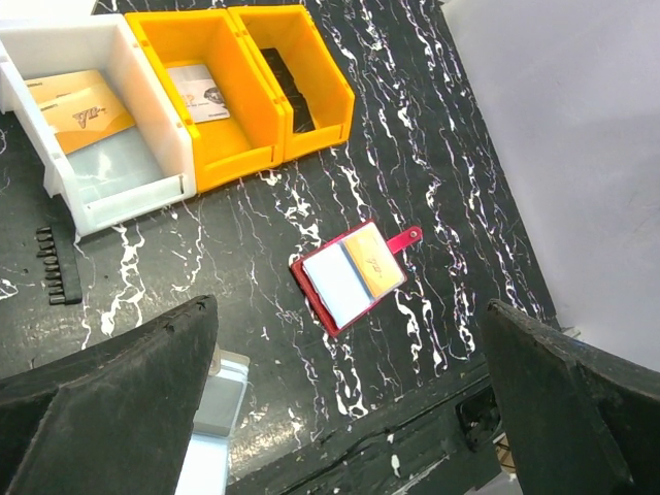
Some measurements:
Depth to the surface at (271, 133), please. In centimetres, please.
53.3 centimetres.
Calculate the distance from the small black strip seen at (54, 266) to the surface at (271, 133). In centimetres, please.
26.5 centimetres.
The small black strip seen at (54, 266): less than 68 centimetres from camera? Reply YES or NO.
YES.
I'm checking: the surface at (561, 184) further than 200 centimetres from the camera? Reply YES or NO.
NO.
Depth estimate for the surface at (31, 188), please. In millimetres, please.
428 millimetres.
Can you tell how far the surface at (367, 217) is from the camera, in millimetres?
645 millimetres.
